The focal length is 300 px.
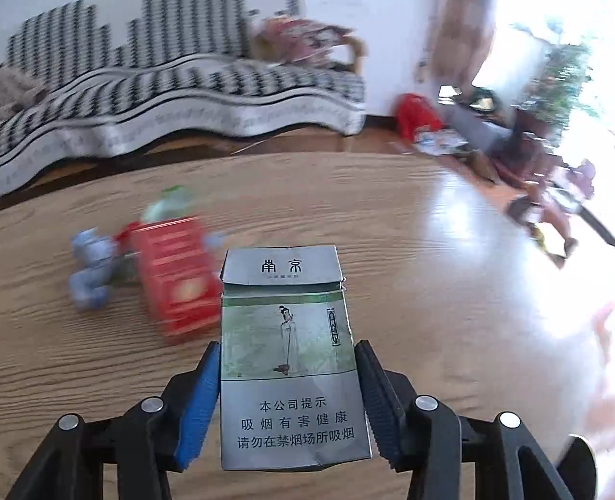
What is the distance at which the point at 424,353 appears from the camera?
228 millimetres

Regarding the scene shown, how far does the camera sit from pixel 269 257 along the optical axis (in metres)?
0.14

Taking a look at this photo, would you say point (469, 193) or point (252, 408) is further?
point (469, 193)

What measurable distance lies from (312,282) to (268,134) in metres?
0.90

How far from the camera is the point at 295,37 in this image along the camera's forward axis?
3.132 ft

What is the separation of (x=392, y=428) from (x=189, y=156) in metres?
0.95

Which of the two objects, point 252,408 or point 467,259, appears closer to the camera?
point 252,408

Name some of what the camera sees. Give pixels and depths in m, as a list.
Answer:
- red cigarette pack [177,274]: 0.197 m
- green wrapper [169,207]: 0.285 m
- wooden table [406,250]: 0.325 m
- grey-green cigarette pack [290,361]: 0.106 m

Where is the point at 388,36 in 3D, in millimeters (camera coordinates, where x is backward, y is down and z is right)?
(-1591, -1467, 577)

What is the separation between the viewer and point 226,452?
8.2 centimetres

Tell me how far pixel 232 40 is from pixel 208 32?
119 millimetres

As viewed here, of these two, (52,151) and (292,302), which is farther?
(52,151)

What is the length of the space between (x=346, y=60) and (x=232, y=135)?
1.996 feet

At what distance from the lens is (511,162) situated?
1870 mm

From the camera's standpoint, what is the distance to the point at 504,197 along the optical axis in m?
1.64

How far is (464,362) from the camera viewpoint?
225 mm

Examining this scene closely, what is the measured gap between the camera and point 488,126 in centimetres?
188.5

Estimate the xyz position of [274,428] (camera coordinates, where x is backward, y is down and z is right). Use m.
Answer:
(-0.089, 0.062, -0.011)
